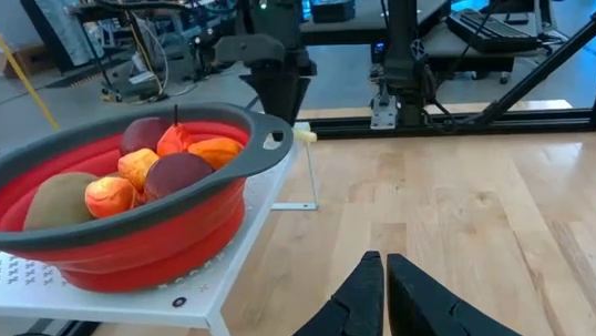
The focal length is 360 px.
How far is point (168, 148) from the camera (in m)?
0.262
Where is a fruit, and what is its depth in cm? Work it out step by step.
Pixel: (181, 168)
Edges: (146, 185), (202, 159)
Span in the image = sqrt((202 - 146)^2 + (185 - 159)^2) = 62 px
Real span: about 3.6 cm
Distance = focal length * real span / span in the image = 360 * 3.6 / 62 = 20.9 cm
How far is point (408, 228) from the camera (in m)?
0.495
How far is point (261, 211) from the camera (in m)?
0.320
